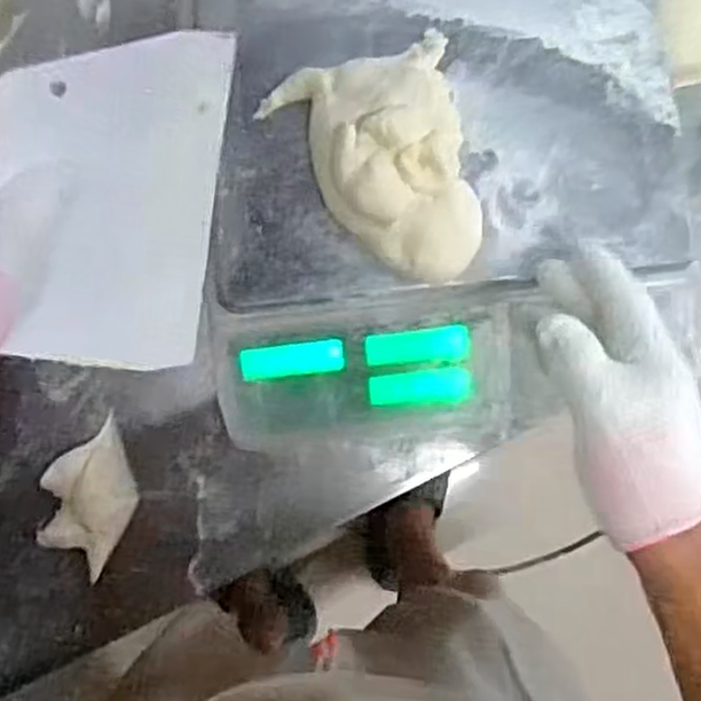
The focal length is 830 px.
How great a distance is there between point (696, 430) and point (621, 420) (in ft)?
0.120

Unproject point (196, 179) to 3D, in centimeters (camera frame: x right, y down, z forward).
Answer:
(-8.4, -9.4, 44.6)

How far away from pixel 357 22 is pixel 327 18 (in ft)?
0.068

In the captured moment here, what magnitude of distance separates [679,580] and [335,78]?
337mm

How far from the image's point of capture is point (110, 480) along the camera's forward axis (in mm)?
619

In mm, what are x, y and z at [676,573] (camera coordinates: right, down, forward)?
(150, 101, 394)

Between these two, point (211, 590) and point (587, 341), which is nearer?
point (587, 341)

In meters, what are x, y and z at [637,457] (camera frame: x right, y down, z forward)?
(0.135, 0.049, 0.396)

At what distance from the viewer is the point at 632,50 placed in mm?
527

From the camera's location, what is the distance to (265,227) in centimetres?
52.8

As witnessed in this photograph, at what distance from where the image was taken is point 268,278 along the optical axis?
0.529 metres

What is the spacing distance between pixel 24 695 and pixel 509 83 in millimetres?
528

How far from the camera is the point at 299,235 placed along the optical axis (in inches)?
20.63

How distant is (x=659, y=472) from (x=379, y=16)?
0.332m

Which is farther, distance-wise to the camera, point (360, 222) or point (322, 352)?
point (322, 352)

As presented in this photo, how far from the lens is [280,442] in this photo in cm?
62.7

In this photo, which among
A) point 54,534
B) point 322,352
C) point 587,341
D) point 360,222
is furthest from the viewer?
point 54,534

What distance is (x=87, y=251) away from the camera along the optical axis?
1.381ft

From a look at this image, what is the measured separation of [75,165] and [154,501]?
303mm

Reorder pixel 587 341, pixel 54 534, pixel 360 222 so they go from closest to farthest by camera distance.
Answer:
1. pixel 587 341
2. pixel 360 222
3. pixel 54 534

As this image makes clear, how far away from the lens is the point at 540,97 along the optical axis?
529 millimetres

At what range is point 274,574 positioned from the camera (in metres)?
0.622

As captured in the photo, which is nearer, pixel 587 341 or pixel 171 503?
pixel 587 341
